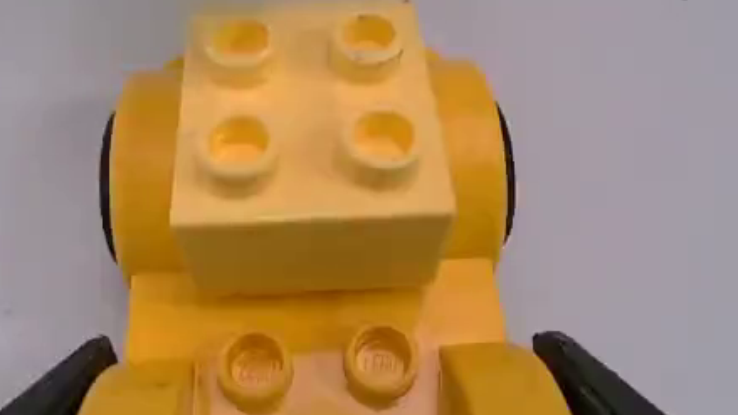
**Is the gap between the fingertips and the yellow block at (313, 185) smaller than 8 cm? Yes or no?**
yes

